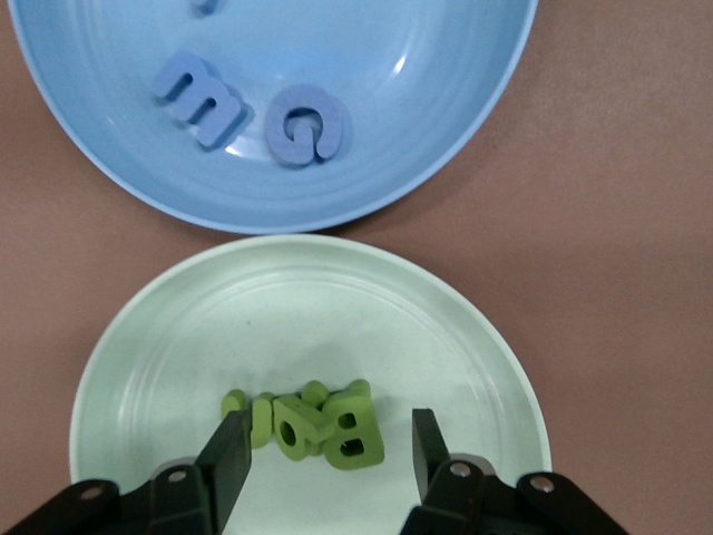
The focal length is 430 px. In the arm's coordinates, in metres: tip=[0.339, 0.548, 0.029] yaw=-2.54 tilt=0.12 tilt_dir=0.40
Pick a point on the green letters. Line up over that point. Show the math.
Green letters: pixel (312, 422)
Spot straight below the gripper: (336, 409)
Offset right in the image ≈ -0.009 m
Offset up in the image ≈ -0.004 m
Image right, in the arm's axes = (cos(yaw), sin(yaw)) = (cos(-2.54), sin(-2.54)) = (-0.824, -0.566)
Image up, in the arm's axes = (-sin(yaw), cos(yaw)) = (0.566, -0.824)
Move = offset right × image right + offset up × image up = -0.009 × (-0.824, -0.566) + (-0.004) × (0.566, -0.824) = (0.005, 0.008) m
New position = tip + move = (0.339, 0.548) + (0.005, 0.008) = (0.344, 0.556) m
Length of the move = √(0.005² + 0.008²) = 0.009 m
Lined up before moving (within 0.02 m)? 0.009 < 0.02, so yes
